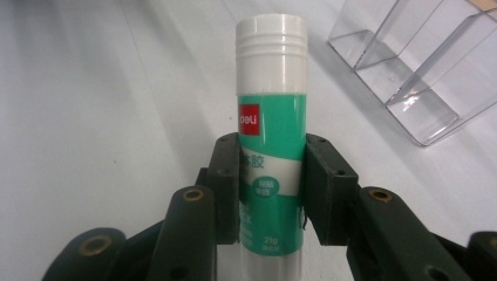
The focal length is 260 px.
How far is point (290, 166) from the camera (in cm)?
8.9
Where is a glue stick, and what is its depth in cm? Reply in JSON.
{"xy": [271, 34], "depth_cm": 8.4}
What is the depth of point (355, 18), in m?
0.213
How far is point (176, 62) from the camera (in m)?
0.203
